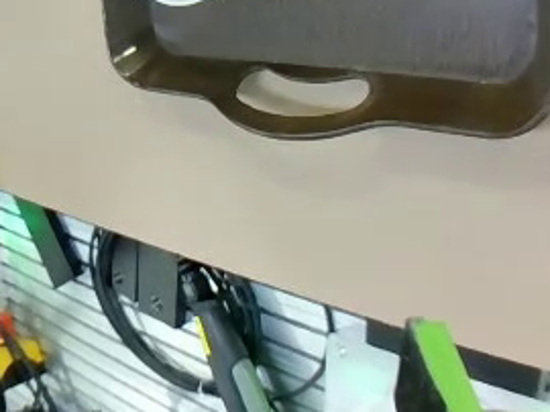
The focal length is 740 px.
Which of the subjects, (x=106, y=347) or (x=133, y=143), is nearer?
(x=133, y=143)

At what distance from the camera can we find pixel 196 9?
0.430 m

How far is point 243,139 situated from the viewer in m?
0.444

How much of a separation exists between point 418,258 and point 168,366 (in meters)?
0.498

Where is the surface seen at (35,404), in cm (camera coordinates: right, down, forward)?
(-34.7, 30.0, 103.2)

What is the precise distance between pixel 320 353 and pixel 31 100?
33.9cm

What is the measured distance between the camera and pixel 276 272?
46.2 centimetres

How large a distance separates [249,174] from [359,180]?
0.261 ft

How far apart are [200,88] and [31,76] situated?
216mm

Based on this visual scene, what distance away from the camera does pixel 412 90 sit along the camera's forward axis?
0.348m

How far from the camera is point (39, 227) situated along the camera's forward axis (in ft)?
2.940

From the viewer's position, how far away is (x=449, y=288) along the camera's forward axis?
1.258 ft

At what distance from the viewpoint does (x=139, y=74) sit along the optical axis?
449mm

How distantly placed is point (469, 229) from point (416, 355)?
0.812 feet

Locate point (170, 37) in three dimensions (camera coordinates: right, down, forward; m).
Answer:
(-0.065, -0.105, 0.453)

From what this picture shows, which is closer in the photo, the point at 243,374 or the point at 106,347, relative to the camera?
the point at 243,374

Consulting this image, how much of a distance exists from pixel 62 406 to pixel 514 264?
849 mm

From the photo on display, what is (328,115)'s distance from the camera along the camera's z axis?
14.28 inches

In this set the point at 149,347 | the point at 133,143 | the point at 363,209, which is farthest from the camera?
the point at 149,347

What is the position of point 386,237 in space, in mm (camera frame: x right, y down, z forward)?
(61, 18, 400)

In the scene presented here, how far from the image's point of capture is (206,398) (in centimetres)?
80.3

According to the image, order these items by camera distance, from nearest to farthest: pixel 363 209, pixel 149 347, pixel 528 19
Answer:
pixel 528 19 < pixel 363 209 < pixel 149 347
